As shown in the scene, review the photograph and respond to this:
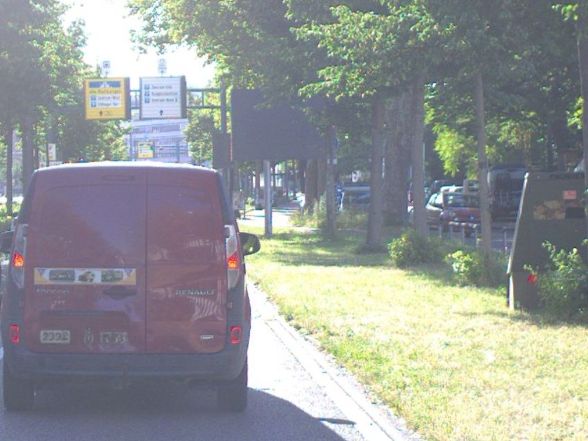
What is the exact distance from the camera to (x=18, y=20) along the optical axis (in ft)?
174

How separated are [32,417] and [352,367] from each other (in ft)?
20.4

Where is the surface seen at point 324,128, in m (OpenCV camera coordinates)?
(0.91, -2.71, 71.44)

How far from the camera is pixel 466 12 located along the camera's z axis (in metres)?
34.1

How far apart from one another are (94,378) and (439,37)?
19.9 m

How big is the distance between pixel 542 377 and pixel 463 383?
1.10m

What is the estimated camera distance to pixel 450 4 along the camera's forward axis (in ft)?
113

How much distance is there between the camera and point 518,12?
34363 mm

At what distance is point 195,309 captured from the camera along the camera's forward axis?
16.0m

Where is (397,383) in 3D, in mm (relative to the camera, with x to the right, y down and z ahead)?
(843, 1316, 19626)

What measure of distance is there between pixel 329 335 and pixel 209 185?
1052 cm

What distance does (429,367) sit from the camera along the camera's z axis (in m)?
20.7

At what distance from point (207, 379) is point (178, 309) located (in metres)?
0.50

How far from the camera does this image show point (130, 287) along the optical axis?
52.4 feet

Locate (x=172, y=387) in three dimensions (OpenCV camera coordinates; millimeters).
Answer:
(-812, 1101, 15935)

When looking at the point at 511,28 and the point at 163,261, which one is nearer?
the point at 163,261

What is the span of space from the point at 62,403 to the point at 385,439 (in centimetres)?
231

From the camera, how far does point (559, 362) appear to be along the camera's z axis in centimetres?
2123

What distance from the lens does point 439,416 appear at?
15843 mm
